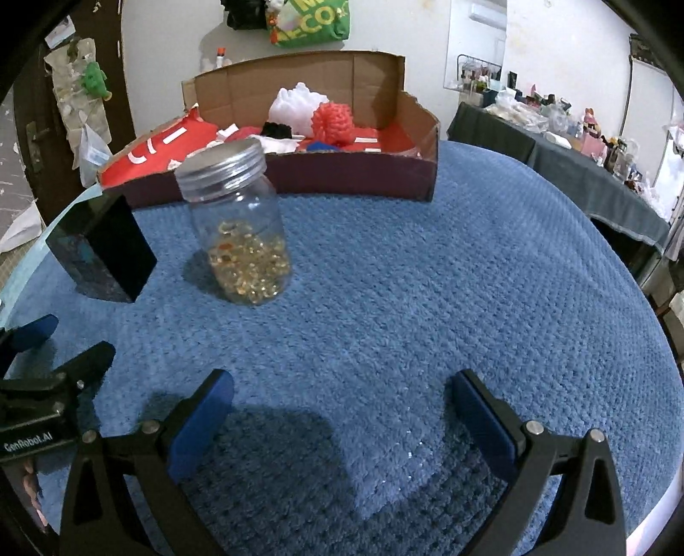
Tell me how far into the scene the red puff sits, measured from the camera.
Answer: 25.0 cm
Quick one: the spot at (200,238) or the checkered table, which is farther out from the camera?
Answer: not in view
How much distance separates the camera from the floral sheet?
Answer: floral sheet not visible
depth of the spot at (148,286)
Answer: 14.1 cm
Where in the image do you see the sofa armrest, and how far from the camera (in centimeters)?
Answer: not in frame
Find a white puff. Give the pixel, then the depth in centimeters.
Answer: (299,105), 27.4 cm
